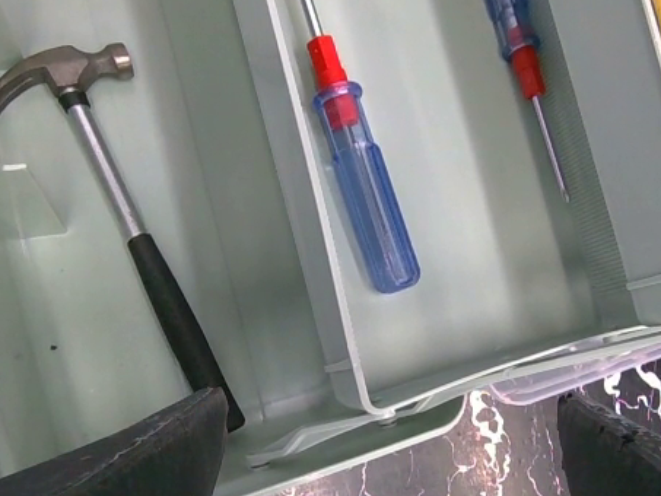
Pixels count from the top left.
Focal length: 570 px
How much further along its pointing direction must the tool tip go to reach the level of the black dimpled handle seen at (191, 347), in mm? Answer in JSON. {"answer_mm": 126}
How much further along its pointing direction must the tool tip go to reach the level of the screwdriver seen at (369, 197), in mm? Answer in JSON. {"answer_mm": 129}
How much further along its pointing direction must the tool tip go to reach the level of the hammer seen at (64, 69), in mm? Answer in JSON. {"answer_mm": 241}
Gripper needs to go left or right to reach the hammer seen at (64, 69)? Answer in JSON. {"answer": "left"}
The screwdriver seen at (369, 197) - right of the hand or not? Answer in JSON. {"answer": false}
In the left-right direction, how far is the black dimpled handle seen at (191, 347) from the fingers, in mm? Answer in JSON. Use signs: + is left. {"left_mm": 119}
